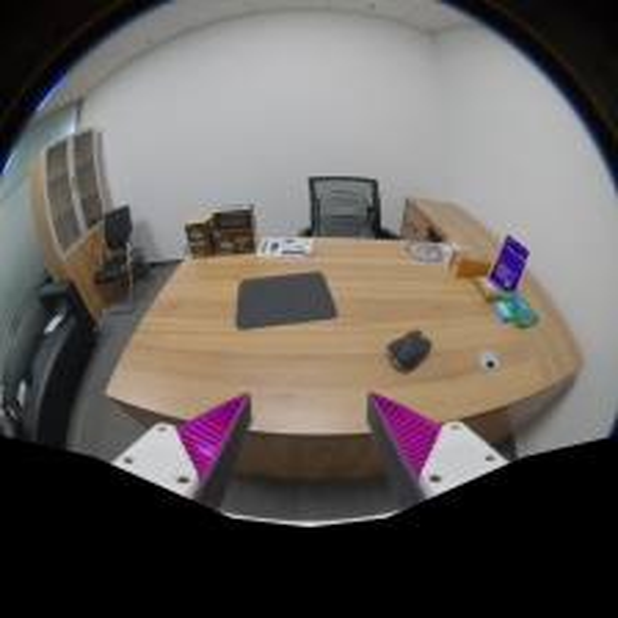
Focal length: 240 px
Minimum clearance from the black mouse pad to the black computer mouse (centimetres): 16.4
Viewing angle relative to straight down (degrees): 48
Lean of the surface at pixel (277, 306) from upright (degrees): 89
